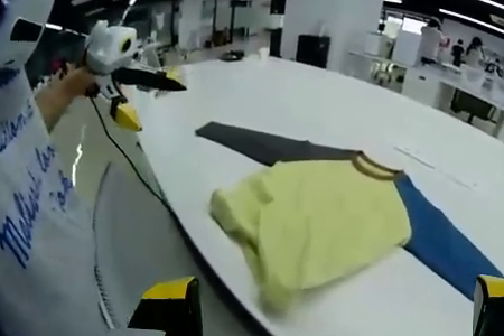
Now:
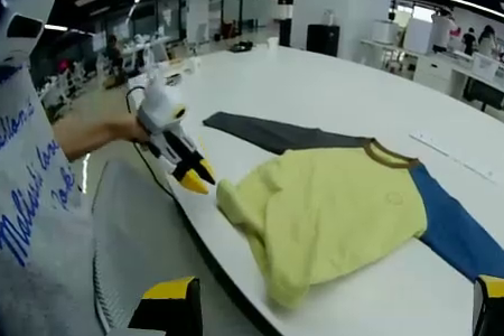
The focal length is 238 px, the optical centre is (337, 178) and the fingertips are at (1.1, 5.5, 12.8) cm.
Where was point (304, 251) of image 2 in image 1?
[296, 258]
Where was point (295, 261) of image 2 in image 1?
[287, 267]
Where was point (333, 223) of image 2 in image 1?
[322, 232]
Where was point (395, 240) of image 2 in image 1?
[381, 248]
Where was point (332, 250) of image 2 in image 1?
[322, 257]
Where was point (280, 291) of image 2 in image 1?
[274, 296]
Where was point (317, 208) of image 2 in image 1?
[307, 218]
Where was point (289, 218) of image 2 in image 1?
[281, 227]
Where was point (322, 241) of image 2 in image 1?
[312, 249]
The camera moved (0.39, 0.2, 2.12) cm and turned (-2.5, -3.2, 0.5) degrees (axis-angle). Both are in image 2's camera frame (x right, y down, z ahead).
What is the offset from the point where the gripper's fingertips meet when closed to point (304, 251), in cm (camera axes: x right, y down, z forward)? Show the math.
Same point in image 1: (296, 258)
Lens distortion: small
Without the rotation = (296, 258) rotated by (2.5, 3.2, -0.5) degrees = (311, 246)
Parallax in x = 311 - 304 = 7 px, too small to triangulate
Estimated depth ~ 30.2 cm
Right of the camera ~ -4.4 cm
Down from the camera ~ 9.7 cm
From the fingertips = (right, down, depth) - fingertips = (-4.4, 9.7, 30.2) - (1.1, 5.5, 12.8) = (-5.5, 4.2, 17.4) cm
If I closed now, would that point be between the fingertips? no
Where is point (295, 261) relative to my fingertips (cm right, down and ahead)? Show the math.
Same point in image 1: (287, 267)
Lens distortion: small
Without the rotation = (287, 267) rotated by (2.5, 3.2, -0.5) degrees = (302, 255)
Parallax in x = 302 - 295 = 7 px, too small to triangulate
Estimated depth ~ 28.2 cm
Right of the camera ~ -5.3 cm
Down from the camera ~ 10.4 cm
From the fingertips = (right, down, depth) - fingertips = (-5.3, 10.4, 28.2) - (1.1, 5.5, 12.8) = (-6.4, 4.9, 15.4) cm
If I closed now, would that point be between the fingertips? no
